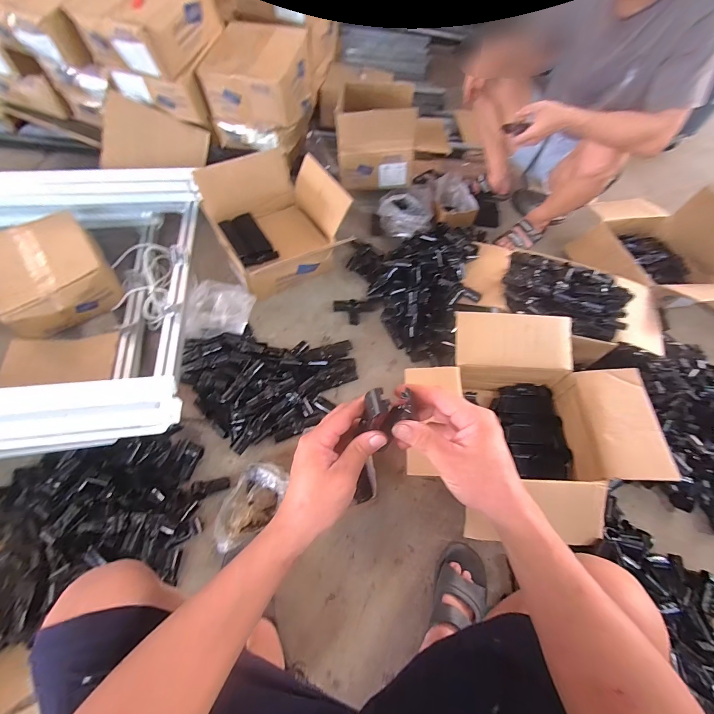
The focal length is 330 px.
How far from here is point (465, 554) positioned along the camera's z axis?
2.408ft

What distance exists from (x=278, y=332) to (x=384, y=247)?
0.547 meters

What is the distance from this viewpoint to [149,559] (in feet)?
2.303

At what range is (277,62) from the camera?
1097mm

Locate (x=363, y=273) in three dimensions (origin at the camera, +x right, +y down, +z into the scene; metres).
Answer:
(0.023, -0.283, 1.127)

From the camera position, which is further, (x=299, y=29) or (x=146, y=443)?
(x=299, y=29)

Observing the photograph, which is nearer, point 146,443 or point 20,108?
point 146,443

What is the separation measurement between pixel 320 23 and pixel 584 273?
1392mm

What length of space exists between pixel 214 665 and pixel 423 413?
0.955 ft

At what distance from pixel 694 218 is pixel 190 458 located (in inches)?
72.29

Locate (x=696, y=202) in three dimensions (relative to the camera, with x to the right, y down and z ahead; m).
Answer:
(1.231, -0.559, 1.207)

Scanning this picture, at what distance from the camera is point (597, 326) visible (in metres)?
0.915

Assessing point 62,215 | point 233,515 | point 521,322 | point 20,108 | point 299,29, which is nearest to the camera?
point 233,515

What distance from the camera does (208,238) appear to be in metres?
1.124

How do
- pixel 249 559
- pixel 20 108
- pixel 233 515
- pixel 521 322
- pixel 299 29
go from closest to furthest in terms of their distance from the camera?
1. pixel 249 559
2. pixel 233 515
3. pixel 521 322
4. pixel 299 29
5. pixel 20 108

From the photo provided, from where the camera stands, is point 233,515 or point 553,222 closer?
point 233,515

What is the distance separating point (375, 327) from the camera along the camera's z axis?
1047mm

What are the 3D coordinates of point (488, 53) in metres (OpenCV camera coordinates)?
(0.560, -1.295, 1.423)

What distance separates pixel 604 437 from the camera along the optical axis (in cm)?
75.6

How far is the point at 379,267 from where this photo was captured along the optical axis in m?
1.072

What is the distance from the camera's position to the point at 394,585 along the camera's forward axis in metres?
0.717

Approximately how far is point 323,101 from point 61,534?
70.30 inches

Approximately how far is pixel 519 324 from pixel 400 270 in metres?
0.392
